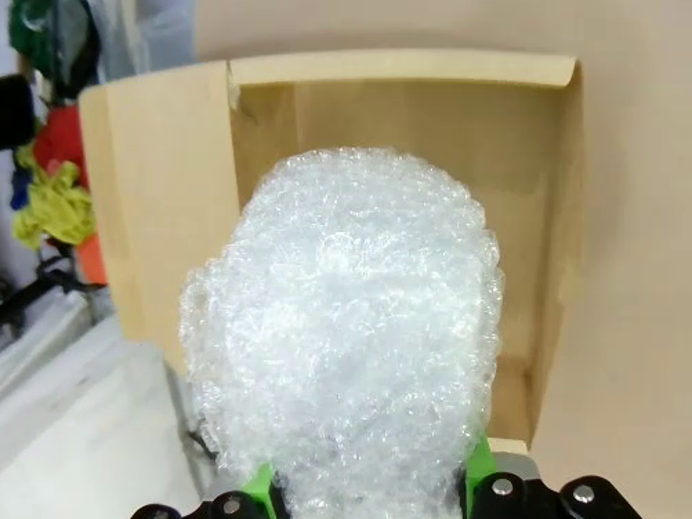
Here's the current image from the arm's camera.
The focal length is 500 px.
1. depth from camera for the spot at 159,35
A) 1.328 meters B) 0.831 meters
A) 1.328 meters
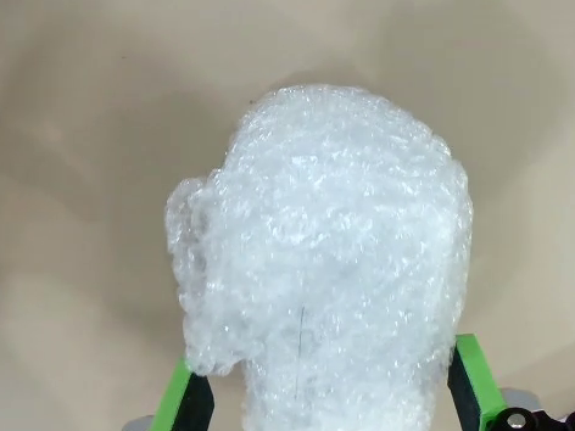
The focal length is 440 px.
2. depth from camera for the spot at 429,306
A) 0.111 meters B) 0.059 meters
A) 0.111 meters
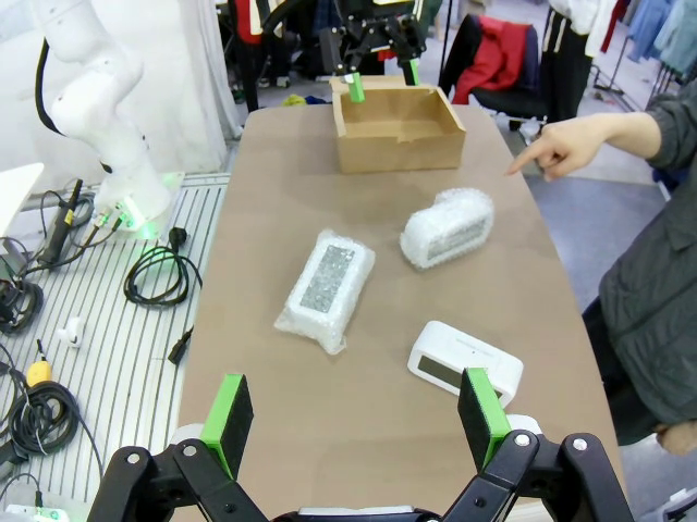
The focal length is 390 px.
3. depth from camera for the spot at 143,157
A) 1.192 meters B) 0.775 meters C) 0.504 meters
B) 0.775 meters
